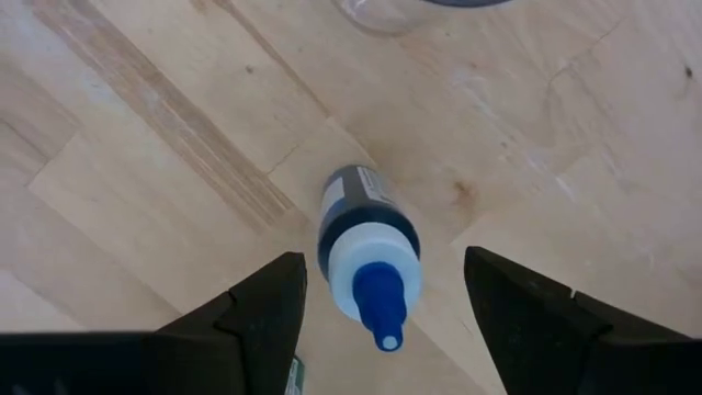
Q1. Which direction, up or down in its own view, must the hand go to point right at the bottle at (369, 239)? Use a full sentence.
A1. In the wrist camera frame, the gripper points at the bottle at (369, 239) by going up.

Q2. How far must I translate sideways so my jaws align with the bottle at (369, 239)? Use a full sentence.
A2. The left/right displacement of the bottle at (369, 239) relative to the tool tip is 6mm to the left.

